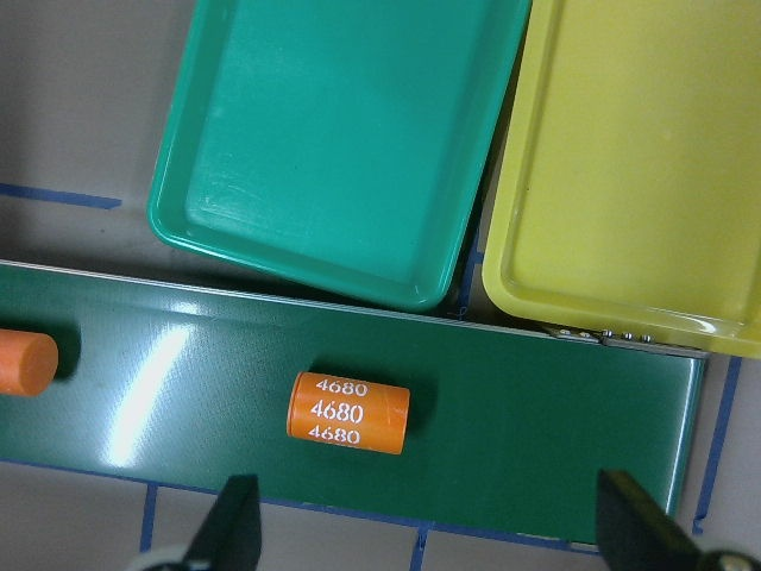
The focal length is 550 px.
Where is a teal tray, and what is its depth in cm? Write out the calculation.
Pixel: (328, 133)
Opposite edges: (179, 77), (485, 160)
Apparent size = sqrt((485 - 179)^2 + (160 - 77)^2) = 317 px
Physical size: about 25.1 cm
Depth = focal length * physical size / apparent size = 550 * 25.1 / 317 = 43.5 cm
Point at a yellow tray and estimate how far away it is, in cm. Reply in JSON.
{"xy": [627, 219], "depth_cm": 45.8}
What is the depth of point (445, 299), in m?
0.470
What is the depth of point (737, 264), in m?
0.458
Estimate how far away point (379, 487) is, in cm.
41.5
